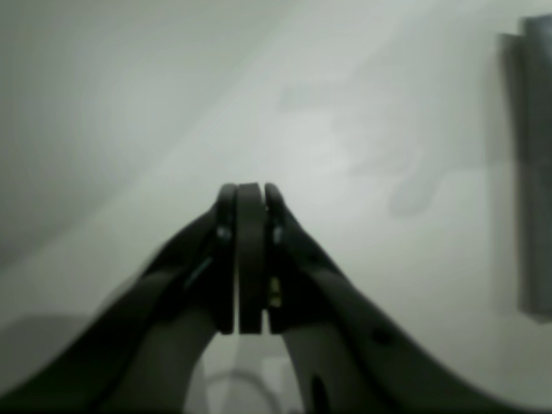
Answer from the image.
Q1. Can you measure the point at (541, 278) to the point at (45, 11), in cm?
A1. The distance is about 29.2 cm.

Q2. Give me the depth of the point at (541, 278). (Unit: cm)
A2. 18.3 cm, roughly.

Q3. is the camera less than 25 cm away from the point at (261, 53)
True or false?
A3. True.

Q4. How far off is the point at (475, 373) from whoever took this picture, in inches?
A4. The depth is 6.8 in.

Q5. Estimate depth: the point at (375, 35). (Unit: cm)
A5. It's roughly 19.5 cm from the lens.

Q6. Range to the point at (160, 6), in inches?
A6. It's about 7.2 in away.

